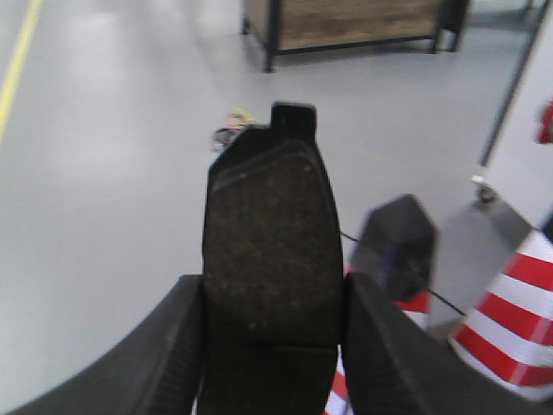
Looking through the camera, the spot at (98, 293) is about 144 cm away.
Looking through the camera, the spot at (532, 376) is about 104 cm away.
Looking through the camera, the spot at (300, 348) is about 12 cm away.
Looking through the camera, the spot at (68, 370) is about 124 cm away.
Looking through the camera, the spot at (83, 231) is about 165 cm away.
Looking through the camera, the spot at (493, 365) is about 109 cm away.
